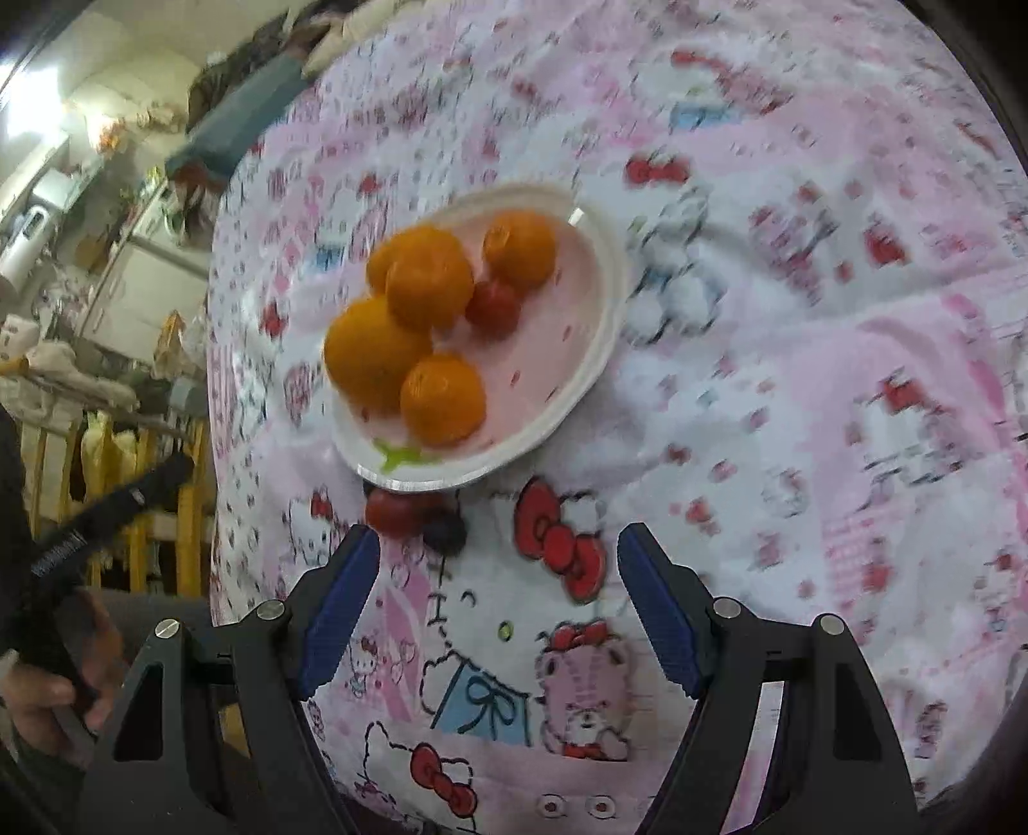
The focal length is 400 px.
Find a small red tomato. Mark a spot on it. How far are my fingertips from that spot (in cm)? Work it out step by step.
Where the fingertips would meet: pixel (500, 536), depth ≈ 12.9 cm
Small red tomato: pixel (494, 308), depth ≈ 20.0 cm
Forward = object depth - fingertip depth = 20.0 - 12.9 = 7.1 cm
Right of the fingertips ≈ -0.3 cm
Down from the fingertips ≈ -9.8 cm
Straight-line distance = sqrt(forward^2 + right^2 + down^2) = sqrt(7.1^2 + (-0.3)^2 + (-9.8)^2) = 12.1 cm
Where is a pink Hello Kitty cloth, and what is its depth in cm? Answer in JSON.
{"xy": [804, 407], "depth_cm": 12.4}
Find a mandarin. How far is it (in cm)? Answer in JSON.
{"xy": [369, 354], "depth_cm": 19.2}
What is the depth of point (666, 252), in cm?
16.8
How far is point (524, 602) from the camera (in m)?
0.163
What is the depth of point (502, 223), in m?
0.196
